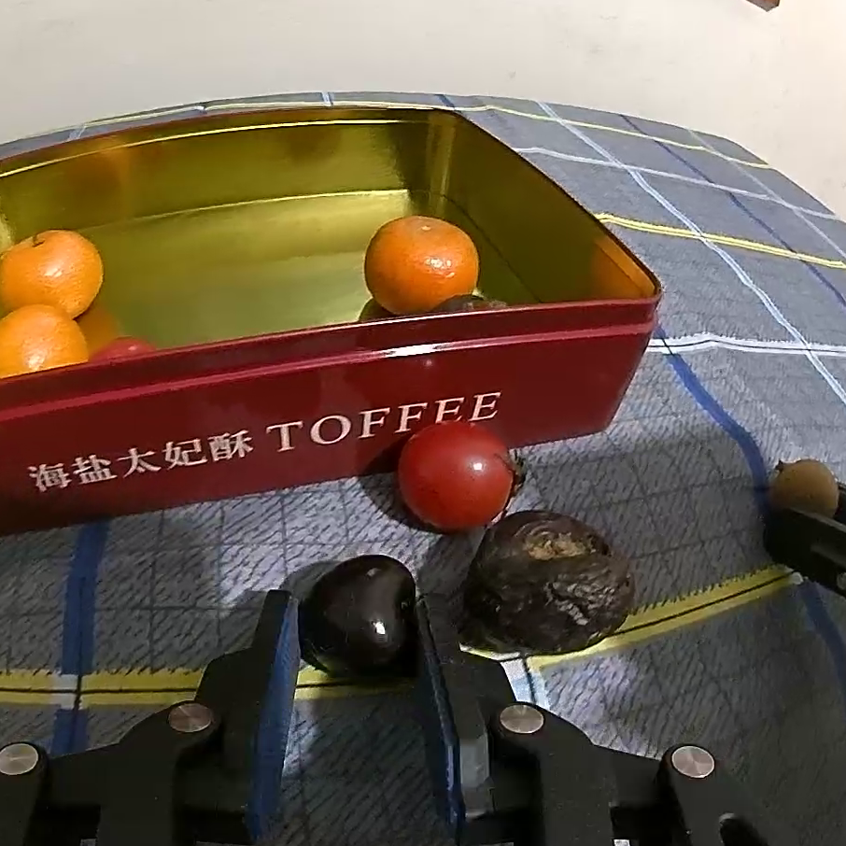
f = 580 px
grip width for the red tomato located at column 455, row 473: 28 millimetres
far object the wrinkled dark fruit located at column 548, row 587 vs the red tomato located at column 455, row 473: the red tomato
